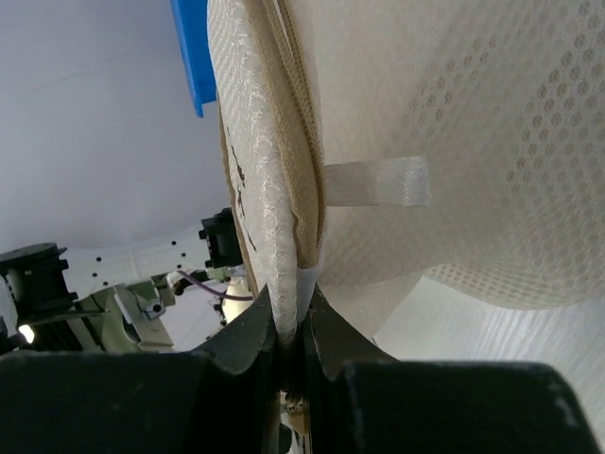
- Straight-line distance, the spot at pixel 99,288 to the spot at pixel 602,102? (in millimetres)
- 560 mm
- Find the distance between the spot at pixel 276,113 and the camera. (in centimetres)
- 9.5 cm
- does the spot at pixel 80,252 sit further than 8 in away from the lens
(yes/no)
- Yes
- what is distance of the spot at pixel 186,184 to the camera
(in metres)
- 0.867 m
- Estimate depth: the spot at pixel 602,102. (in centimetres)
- 13.3 cm
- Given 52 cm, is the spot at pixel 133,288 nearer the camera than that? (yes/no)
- No
